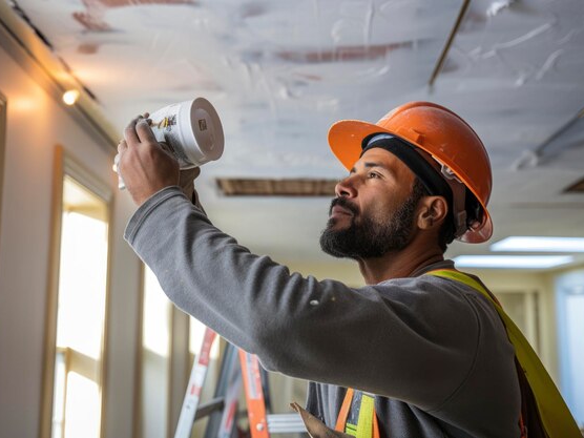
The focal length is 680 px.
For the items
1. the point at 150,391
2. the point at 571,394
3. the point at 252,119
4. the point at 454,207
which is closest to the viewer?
the point at 454,207

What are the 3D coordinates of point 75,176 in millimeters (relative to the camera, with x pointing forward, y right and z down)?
(3289, -1060, -205)

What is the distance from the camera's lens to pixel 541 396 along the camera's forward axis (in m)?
1.09

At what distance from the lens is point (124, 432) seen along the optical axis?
4410mm

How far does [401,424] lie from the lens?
1.05 m

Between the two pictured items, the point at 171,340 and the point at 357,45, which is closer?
the point at 357,45

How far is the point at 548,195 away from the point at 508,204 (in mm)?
363

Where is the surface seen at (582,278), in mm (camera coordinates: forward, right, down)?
(9891, 4233, 873)

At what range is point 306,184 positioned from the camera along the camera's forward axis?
5.30 meters

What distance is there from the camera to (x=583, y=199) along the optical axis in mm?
5412

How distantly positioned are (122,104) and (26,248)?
95 centimetres

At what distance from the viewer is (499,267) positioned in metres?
10.3

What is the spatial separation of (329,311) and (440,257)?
519 millimetres

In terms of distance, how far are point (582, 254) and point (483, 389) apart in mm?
8365

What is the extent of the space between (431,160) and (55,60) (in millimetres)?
1993

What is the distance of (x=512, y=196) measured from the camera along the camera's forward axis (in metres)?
5.31

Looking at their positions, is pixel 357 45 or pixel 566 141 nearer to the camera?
pixel 357 45

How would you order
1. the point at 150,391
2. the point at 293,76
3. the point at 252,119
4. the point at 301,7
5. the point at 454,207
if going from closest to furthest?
the point at 454,207 < the point at 301,7 < the point at 293,76 < the point at 252,119 < the point at 150,391

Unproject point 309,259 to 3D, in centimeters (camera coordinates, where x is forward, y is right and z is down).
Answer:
(982, 25, 60)

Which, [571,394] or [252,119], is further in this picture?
[571,394]

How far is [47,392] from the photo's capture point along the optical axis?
2.91 metres

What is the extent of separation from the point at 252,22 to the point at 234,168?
219cm

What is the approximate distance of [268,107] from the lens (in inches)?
133
